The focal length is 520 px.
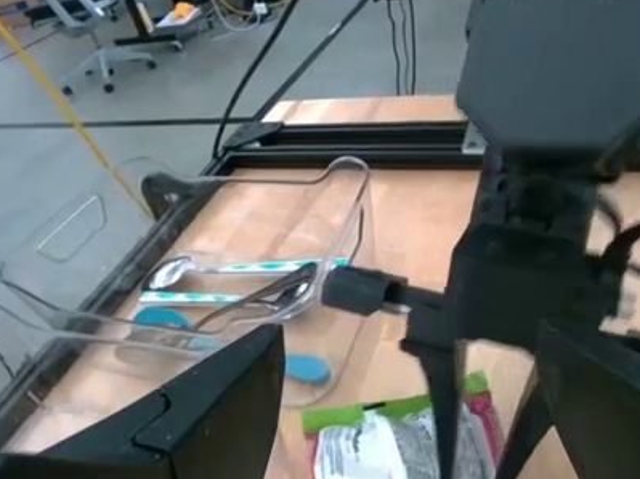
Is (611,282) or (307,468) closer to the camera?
(611,282)

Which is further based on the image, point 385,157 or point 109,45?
point 109,45

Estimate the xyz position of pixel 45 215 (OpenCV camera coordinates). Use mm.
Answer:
(-1277, -111, 2522)

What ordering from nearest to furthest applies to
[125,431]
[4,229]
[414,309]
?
[125,431] → [414,309] → [4,229]

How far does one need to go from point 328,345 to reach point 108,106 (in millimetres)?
3470

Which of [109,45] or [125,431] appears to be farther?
[109,45]

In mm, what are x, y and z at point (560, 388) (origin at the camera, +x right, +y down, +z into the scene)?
(44, 27, 91)

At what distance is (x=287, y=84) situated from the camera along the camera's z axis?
118.62 inches

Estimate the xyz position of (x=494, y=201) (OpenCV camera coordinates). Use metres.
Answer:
(0.079, -0.017, 0.229)

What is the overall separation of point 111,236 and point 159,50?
3997 millimetres

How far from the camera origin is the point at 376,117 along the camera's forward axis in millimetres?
662

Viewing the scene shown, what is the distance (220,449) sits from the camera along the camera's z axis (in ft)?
0.240

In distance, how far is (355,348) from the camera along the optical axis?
1.284 feet

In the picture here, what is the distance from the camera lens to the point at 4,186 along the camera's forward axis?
285.4 cm

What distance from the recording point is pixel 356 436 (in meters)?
0.286

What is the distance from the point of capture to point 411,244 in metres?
0.467

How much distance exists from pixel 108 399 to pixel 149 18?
4326 mm

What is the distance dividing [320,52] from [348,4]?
38.57 inches

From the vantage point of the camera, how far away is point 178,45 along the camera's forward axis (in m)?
4.046

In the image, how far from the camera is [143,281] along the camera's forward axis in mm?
514

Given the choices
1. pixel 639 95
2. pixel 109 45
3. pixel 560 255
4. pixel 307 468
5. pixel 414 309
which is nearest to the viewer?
pixel 639 95

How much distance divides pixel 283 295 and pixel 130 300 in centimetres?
15.5

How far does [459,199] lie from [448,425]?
29.5 centimetres
